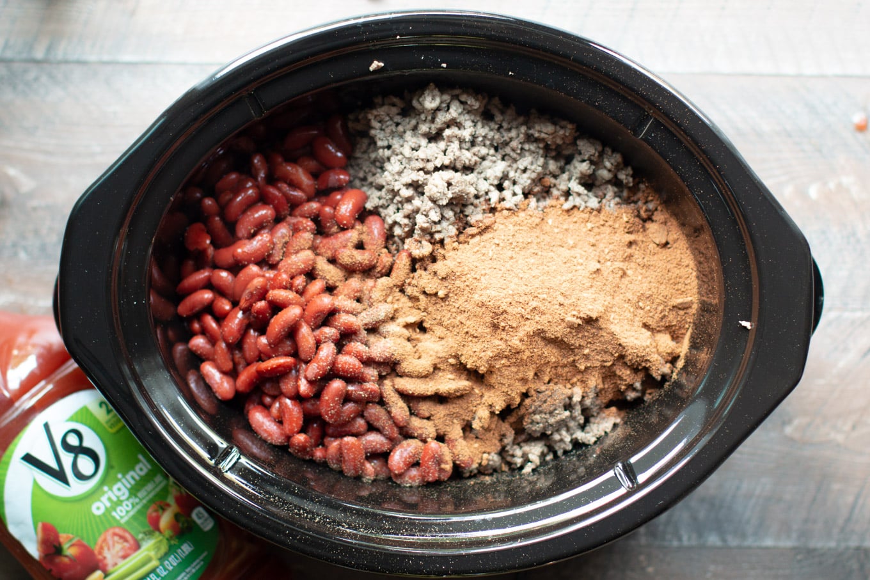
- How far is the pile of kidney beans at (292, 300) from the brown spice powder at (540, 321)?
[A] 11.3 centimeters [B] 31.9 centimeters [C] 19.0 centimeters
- [A] 11.3 centimeters
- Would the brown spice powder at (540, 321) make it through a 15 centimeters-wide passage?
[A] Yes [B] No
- [A] Yes
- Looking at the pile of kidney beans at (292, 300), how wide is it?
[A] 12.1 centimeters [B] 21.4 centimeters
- [A] 12.1 centimeters
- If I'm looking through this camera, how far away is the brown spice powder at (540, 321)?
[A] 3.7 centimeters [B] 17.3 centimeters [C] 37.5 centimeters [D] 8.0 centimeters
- [C] 37.5 centimeters
